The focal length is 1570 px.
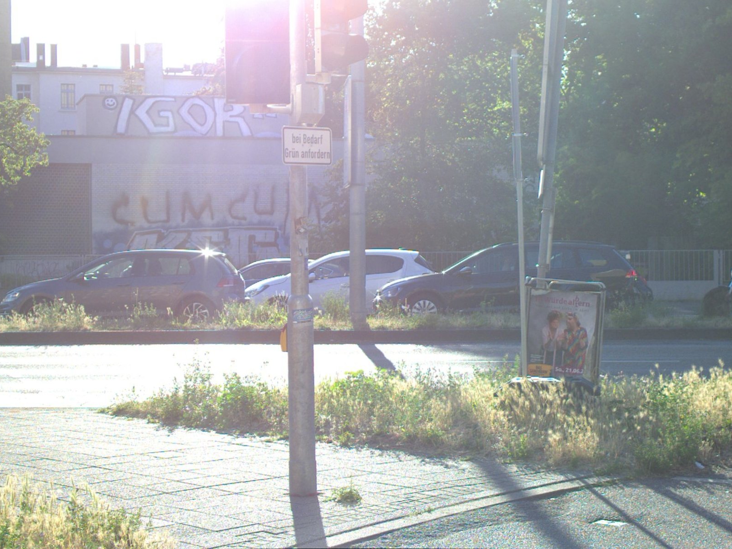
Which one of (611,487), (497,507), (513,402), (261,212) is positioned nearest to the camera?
(497,507)

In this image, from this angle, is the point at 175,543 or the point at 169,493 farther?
the point at 169,493

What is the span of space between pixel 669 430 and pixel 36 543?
18.7 ft

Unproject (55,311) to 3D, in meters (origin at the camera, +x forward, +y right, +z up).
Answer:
(23.90, -4.74, -0.56)

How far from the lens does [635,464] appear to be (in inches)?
425

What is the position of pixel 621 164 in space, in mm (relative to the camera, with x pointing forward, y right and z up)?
(51959, 8461, 3610)

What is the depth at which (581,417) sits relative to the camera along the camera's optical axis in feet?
38.4

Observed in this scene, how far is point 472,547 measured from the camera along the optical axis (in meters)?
8.09

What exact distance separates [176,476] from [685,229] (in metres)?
40.3

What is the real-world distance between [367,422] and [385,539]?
158 inches

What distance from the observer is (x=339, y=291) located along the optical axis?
97.4 ft

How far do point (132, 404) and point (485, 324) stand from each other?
369 inches

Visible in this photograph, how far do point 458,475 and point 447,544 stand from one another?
2257 mm

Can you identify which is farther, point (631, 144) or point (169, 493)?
point (631, 144)

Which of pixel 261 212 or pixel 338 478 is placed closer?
pixel 338 478

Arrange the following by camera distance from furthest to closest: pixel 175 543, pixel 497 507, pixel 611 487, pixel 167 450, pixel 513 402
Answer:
pixel 513 402, pixel 167 450, pixel 611 487, pixel 497 507, pixel 175 543

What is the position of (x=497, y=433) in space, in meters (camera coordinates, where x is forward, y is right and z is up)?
(11.56, 0.97, -1.16)

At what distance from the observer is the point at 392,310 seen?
24785 millimetres

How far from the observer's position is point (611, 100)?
54.7 meters

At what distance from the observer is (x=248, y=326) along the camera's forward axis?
2313cm

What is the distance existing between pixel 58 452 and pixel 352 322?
12.6 metres

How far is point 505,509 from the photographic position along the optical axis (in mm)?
9296

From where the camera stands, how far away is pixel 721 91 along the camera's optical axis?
41863 mm
